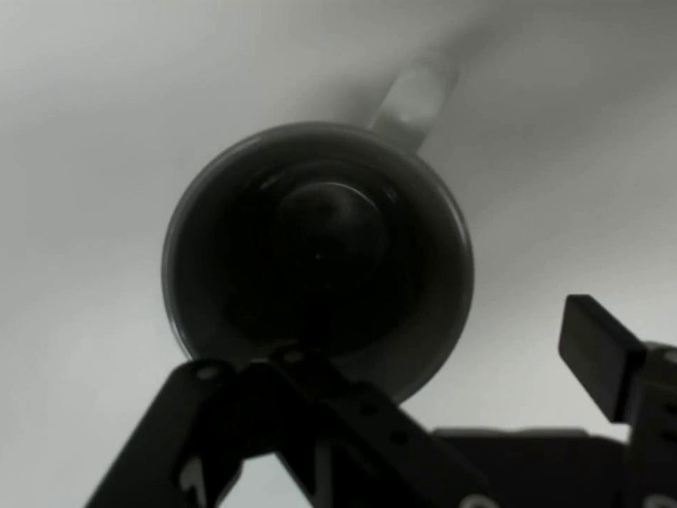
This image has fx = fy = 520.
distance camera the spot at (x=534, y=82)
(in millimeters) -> 246 mm
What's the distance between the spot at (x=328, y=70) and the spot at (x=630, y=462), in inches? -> 8.4 in
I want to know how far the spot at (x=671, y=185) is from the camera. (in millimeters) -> 251 mm
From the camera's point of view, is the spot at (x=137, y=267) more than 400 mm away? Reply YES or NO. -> NO
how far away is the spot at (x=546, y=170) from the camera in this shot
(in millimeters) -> 251 mm
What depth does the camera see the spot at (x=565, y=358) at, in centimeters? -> 16.1 cm
